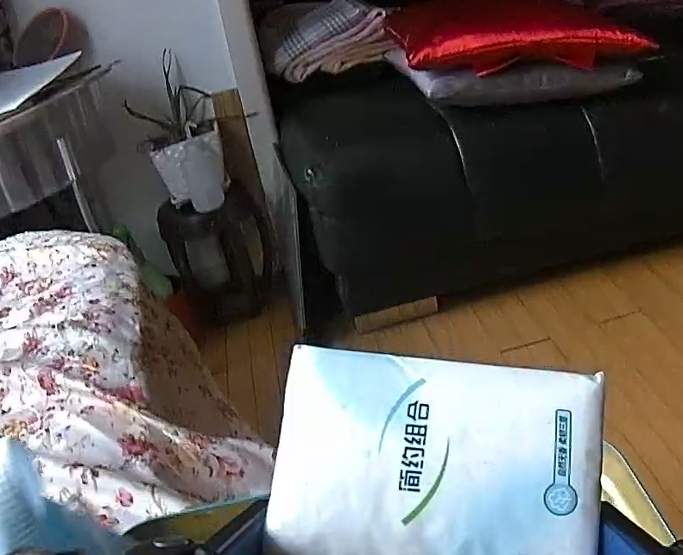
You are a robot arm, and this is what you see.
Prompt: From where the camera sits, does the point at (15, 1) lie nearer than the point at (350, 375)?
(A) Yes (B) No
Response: (B) No

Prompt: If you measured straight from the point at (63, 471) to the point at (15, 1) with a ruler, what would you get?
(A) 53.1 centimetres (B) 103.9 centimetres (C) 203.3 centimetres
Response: (B) 103.9 centimetres

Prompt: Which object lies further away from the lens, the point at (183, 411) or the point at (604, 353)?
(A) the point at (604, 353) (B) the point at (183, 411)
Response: (A) the point at (604, 353)

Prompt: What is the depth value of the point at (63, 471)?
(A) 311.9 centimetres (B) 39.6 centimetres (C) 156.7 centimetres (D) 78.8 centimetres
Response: (B) 39.6 centimetres

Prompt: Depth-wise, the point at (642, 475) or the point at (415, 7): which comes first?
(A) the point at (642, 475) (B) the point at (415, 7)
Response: (A) the point at (642, 475)

